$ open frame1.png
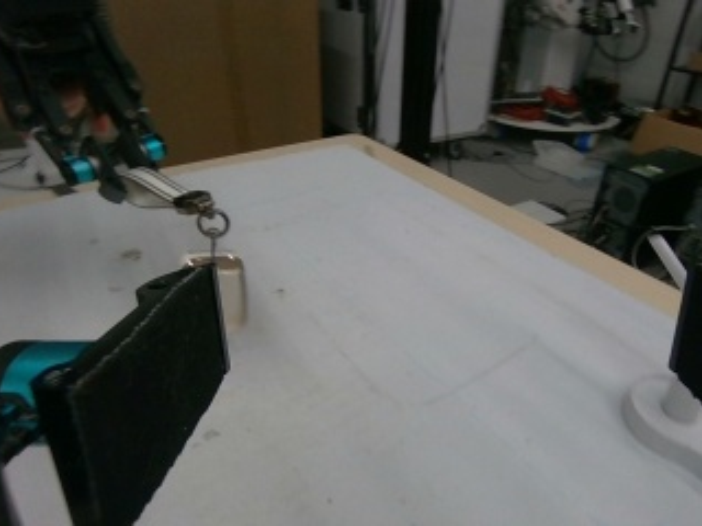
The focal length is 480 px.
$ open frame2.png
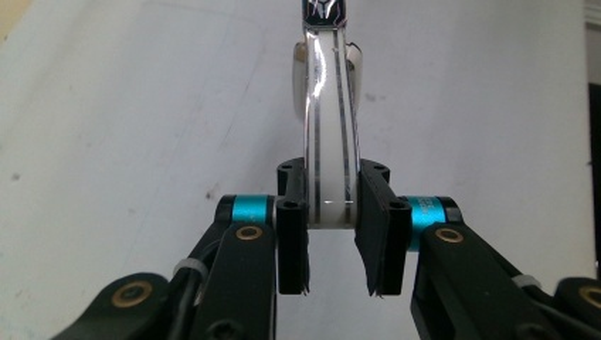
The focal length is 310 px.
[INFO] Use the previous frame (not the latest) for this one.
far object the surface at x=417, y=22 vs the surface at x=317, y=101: The surface at x=317, y=101
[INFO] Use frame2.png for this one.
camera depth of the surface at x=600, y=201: 0.2 m
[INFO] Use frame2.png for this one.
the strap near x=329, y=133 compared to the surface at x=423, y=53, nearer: The strap near x=329, y=133
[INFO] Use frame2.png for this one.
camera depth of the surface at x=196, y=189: 0.2 m
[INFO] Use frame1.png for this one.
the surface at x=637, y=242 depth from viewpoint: 1.5 m
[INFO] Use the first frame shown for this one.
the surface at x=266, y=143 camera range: 2.3 m
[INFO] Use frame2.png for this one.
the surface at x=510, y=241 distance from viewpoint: 0.2 m
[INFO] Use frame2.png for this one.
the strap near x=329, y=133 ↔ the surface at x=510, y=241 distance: 0.2 m
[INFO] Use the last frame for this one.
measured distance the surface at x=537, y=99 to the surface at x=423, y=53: 0.1 m
